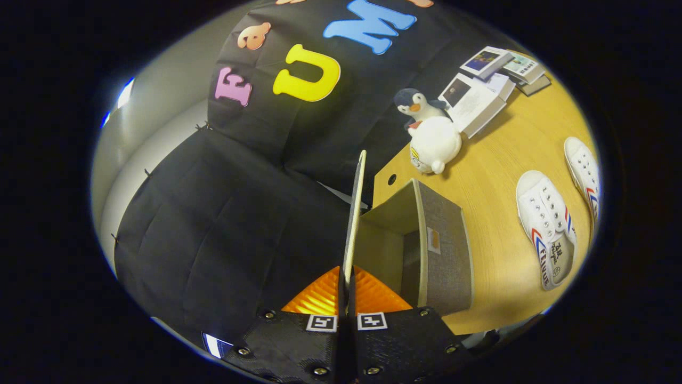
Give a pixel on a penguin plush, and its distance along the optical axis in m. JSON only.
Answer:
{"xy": [417, 106], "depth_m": 0.430}

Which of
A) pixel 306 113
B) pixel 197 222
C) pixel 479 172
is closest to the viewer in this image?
pixel 479 172

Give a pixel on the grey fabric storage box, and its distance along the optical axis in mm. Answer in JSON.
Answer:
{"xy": [445, 250], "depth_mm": 224}

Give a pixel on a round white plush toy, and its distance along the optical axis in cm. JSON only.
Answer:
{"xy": [435, 145], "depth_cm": 39.7}

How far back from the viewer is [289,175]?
1.008 m

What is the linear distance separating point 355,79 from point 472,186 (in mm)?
660

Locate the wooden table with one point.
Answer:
(495, 160)

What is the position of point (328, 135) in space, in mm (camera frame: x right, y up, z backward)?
(-93, 377, -854)

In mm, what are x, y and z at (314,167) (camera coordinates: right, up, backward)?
(-194, 222, -1044)

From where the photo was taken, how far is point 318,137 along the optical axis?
2.858 ft

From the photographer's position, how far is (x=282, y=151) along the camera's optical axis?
0.983 meters

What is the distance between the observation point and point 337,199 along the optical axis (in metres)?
1.097

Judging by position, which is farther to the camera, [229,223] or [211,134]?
[211,134]

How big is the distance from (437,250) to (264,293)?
29.06 inches

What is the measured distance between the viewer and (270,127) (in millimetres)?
856

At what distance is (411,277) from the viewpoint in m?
0.394

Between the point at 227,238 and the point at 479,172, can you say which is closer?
the point at 479,172

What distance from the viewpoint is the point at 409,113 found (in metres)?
0.474

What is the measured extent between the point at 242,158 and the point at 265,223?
1.571ft

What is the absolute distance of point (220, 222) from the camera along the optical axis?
0.664 meters

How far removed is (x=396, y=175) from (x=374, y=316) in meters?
0.727
